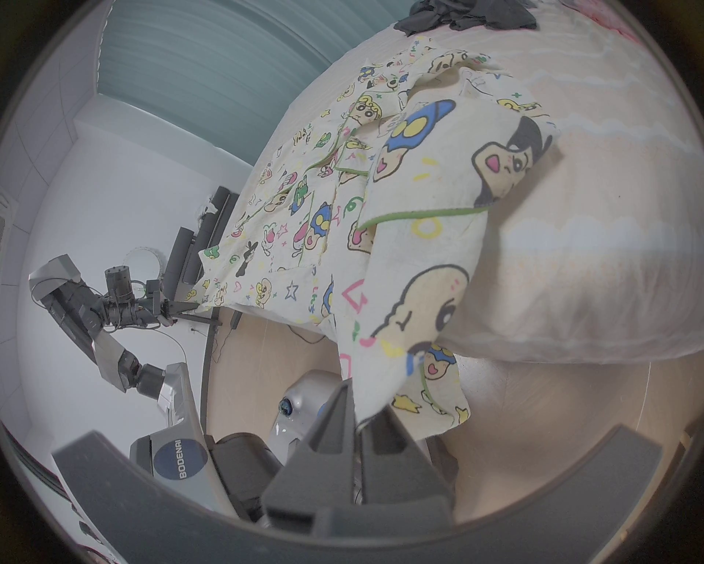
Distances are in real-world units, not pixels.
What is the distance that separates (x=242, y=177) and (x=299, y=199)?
2.54 m

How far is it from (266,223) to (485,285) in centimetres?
30.7

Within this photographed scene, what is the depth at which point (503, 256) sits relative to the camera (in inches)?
3.15

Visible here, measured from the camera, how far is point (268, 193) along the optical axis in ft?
1.21

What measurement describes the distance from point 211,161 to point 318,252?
2636mm

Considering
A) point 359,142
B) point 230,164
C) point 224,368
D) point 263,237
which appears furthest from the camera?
point 230,164

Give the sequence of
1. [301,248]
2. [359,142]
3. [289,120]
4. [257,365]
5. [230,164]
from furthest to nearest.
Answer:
[230,164] > [257,365] > [289,120] > [301,248] > [359,142]

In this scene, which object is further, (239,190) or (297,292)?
(239,190)

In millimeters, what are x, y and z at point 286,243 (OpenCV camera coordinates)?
(-83, -49, 231)

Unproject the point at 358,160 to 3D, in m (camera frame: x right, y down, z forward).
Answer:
(0.006, -0.102, 0.144)

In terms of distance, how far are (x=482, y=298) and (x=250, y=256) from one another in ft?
1.09

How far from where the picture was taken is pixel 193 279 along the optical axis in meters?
1.67

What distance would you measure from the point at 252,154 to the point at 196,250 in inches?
52.57

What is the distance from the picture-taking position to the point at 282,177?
0.33 metres

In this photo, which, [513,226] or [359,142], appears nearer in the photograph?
[513,226]

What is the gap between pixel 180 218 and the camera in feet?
5.45

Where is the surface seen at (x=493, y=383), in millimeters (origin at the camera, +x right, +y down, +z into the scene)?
(344, 246, 363)

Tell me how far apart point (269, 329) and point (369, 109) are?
46.25 inches

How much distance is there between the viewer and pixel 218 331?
1943mm

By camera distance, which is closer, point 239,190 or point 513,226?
point 513,226

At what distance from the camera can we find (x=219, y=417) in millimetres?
1358

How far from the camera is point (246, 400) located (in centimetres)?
107.4

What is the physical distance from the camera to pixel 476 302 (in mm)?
97
